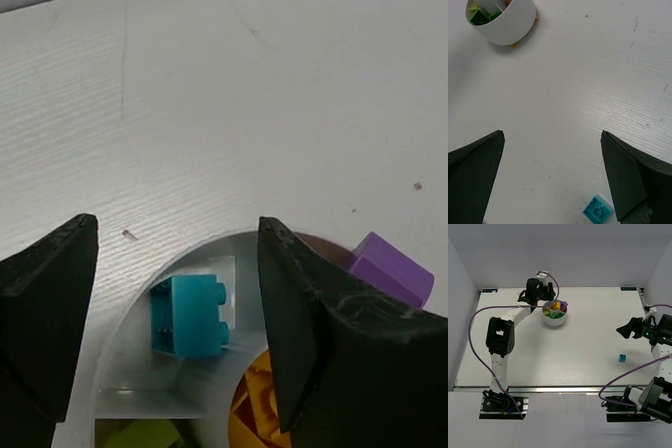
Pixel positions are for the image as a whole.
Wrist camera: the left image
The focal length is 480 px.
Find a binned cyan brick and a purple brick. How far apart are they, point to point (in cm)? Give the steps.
Binned cyan brick: at (191, 317), depth ≈ 18.7 cm
Purple brick: at (389, 267), depth ≈ 19.4 cm
Gap across the image ≈ 8.2 cm
Depth gap = 19.4 − 18.7 = 0.7 cm
Straight-line distance = √(gap across the image² + depth gap²) = √(8.2² + 0.7²) = 8.2 cm
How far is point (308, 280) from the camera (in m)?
0.093
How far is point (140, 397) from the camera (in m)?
0.184
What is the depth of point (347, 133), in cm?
33.9
